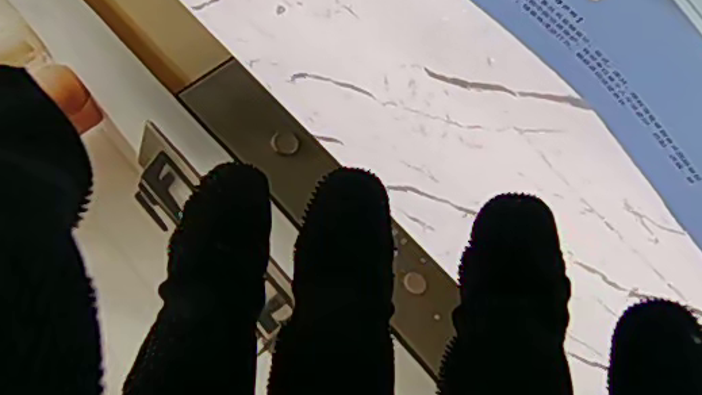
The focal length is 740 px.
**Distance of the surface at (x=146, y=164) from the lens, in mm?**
680

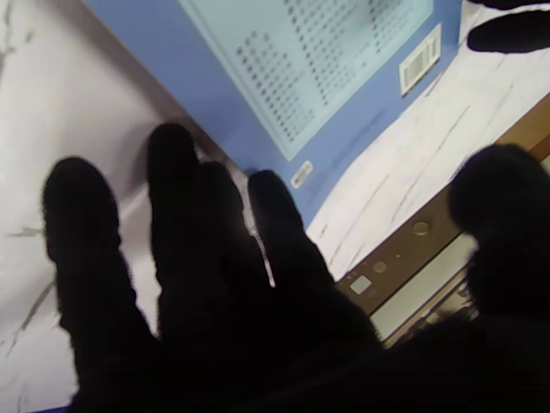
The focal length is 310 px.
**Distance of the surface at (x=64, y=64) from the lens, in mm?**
80

